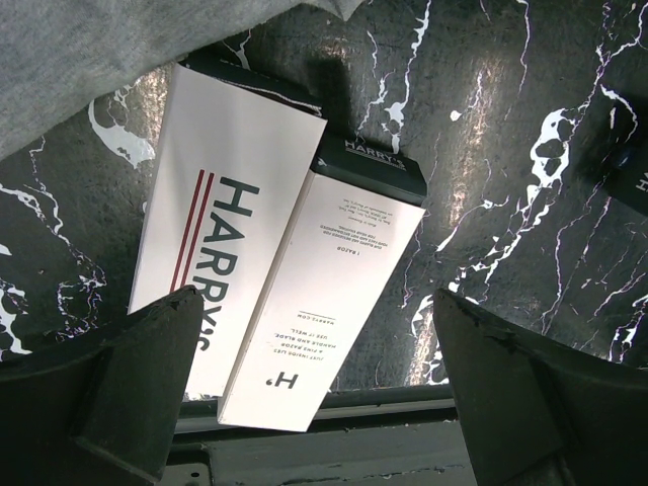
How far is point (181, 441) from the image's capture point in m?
0.289

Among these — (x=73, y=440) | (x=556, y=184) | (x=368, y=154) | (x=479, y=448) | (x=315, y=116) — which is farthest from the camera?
(x=556, y=184)

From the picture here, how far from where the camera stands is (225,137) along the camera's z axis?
0.150m

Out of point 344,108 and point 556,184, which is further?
point 556,184

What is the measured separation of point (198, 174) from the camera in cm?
15.6

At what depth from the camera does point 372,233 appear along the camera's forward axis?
0.181m

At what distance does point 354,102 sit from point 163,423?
0.152 m

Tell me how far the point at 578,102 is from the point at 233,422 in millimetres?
261

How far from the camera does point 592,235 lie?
249mm

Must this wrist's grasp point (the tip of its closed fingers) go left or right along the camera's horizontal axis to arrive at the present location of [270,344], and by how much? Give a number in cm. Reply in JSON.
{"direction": "left", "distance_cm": 2.7}

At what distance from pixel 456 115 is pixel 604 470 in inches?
6.63

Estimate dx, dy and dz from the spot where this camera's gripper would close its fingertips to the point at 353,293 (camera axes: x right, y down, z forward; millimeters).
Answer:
(16, 4, 48)

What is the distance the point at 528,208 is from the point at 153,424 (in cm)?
21.9

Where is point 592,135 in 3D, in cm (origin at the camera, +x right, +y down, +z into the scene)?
(14.6, -6.1, 21.3)

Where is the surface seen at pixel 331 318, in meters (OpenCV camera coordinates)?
(0.003, 0.037, 0.203)

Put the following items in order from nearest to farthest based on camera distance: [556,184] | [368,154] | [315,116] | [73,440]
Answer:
[73,440] < [315,116] < [368,154] < [556,184]

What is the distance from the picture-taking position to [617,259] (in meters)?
0.263

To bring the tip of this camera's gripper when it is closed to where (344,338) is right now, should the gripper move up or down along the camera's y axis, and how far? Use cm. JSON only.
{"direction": "down", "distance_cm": 3.0}

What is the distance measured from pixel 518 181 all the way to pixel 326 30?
133mm

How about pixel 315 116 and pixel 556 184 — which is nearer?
pixel 315 116

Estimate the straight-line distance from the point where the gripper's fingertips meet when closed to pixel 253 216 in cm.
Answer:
4.7

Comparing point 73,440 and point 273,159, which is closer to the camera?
point 73,440

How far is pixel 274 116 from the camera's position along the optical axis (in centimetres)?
15.0

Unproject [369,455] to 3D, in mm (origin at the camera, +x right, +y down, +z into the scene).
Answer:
(36, 173, 325)

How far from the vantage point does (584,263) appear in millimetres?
260

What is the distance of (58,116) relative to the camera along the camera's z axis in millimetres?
139

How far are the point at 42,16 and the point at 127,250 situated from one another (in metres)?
0.111
